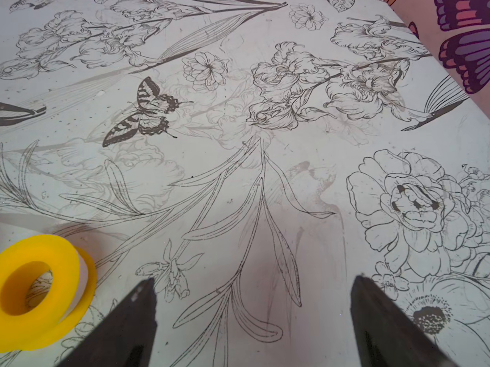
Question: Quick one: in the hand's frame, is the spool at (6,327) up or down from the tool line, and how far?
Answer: 5.8 cm down

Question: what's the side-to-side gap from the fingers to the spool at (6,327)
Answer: 13.8 cm left

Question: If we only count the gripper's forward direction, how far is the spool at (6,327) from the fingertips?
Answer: Roughly 2.2 cm

